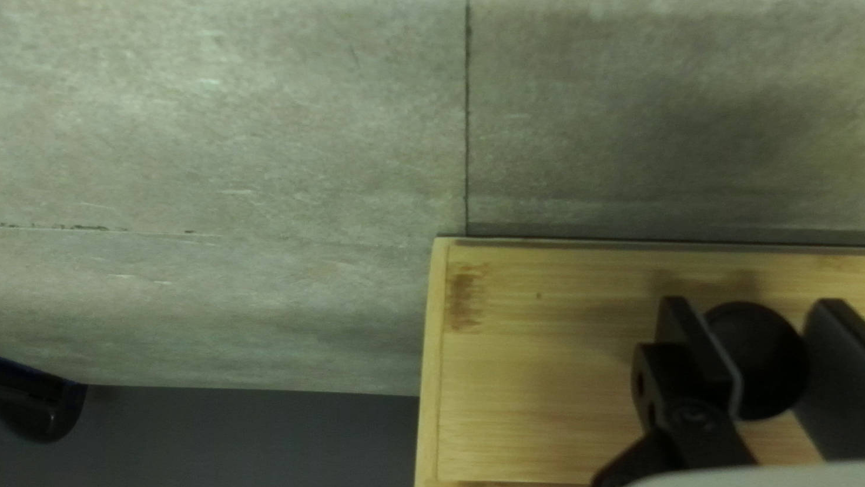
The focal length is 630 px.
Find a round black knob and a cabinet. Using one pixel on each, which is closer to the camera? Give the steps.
Round black knob: pixel (760, 360), depth ~ 15.6 cm
Cabinet: pixel (549, 365), depth ~ 18.3 cm
Comparison: 15.6 < 18.3
Answer: round black knob
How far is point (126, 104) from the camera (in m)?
0.148
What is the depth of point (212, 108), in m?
0.148
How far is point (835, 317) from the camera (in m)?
0.141
